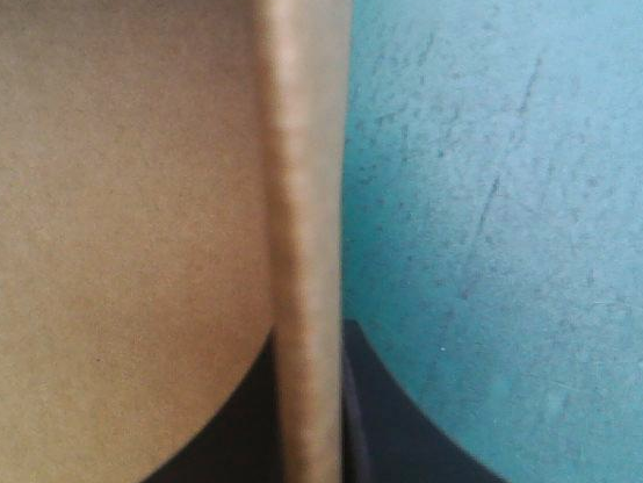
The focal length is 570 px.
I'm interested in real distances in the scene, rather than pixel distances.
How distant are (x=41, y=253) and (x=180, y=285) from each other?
1.63 inches

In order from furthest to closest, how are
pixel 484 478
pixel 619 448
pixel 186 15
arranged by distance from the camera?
pixel 619 448
pixel 186 15
pixel 484 478

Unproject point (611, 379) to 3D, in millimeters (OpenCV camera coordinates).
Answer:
(113, 54, 233)

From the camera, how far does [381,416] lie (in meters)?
0.085

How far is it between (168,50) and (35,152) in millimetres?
48

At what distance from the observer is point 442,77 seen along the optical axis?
0.816 ft

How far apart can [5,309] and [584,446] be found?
0.215 meters

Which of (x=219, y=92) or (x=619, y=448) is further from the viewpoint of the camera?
(x=619, y=448)

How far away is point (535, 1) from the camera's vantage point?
0.244 metres

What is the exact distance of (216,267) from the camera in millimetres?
165

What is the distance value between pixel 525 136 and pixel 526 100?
1.5 cm

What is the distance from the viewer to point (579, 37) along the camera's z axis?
0.241 meters

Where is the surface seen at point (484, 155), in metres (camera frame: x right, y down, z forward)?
(0.069, -0.037, 0.244)

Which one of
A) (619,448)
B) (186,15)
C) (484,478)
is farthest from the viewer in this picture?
(619,448)

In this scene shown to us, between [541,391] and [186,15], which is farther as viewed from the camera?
[541,391]

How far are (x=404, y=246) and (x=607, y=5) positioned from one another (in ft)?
0.429

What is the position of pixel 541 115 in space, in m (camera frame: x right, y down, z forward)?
(0.092, -0.053, 0.242)

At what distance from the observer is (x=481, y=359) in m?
0.239

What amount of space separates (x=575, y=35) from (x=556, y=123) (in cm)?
3.8

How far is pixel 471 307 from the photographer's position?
9.48 inches

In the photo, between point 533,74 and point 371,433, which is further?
point 533,74

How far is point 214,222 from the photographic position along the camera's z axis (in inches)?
6.34

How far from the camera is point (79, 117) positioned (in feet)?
0.498
